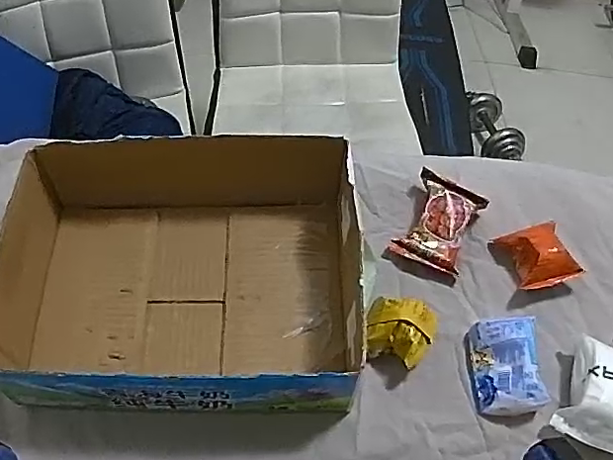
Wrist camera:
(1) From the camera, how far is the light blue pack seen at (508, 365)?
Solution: 54.5cm
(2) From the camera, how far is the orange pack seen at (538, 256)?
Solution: 59.6cm
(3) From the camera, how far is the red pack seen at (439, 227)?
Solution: 63.0cm
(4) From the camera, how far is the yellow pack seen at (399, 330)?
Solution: 55.0cm
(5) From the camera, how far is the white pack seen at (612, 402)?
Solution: 49.7cm
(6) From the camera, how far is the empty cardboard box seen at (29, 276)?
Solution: 58.7cm
